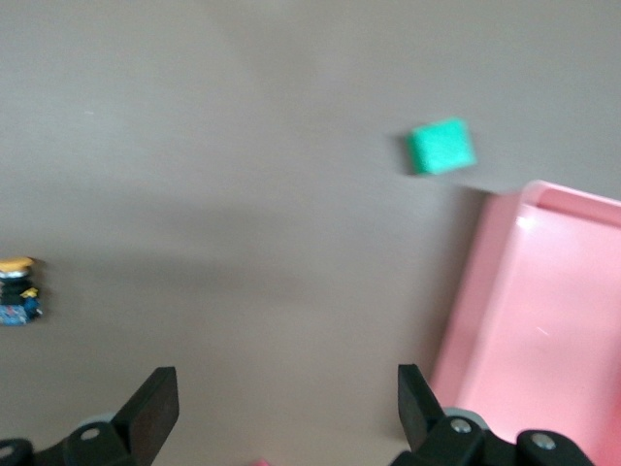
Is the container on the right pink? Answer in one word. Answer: Yes
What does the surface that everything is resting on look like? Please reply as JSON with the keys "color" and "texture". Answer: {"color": "gray", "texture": "smooth"}
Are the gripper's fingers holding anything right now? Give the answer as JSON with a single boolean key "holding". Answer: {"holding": false}
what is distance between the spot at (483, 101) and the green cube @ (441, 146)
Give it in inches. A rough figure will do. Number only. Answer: 4
